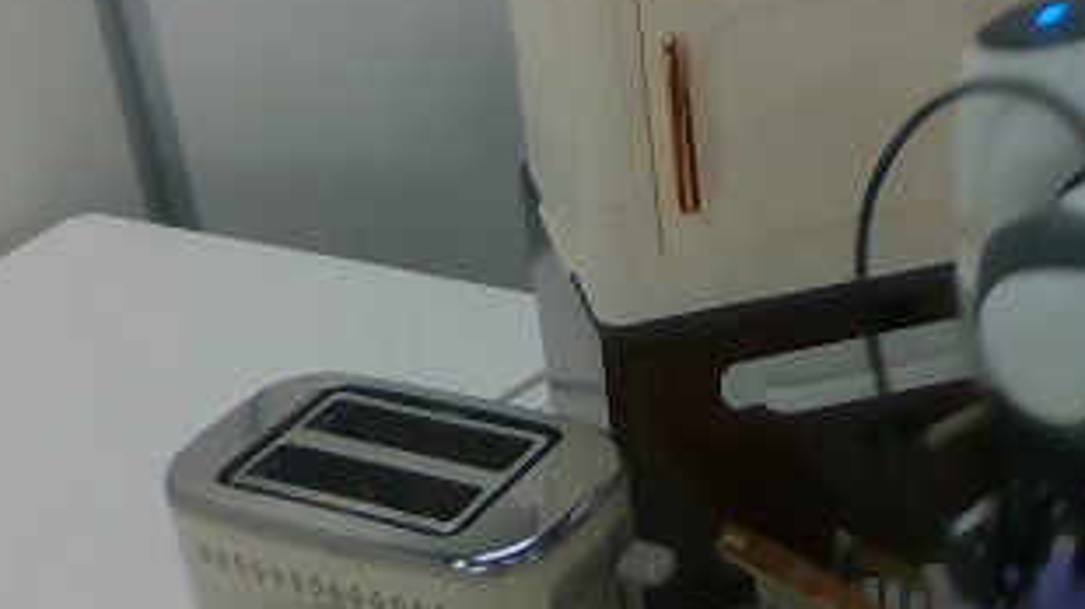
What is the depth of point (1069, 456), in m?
1.022
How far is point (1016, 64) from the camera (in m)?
0.903
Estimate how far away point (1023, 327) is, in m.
0.843
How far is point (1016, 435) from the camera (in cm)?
102.3
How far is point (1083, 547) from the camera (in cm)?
112.8
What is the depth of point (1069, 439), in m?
1.016
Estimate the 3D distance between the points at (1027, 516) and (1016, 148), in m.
0.215
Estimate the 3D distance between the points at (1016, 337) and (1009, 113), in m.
0.121
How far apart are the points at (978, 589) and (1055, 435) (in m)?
0.094
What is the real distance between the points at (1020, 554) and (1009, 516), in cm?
3.8
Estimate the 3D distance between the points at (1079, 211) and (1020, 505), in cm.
24.1
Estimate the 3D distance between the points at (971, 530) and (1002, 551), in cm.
4.4
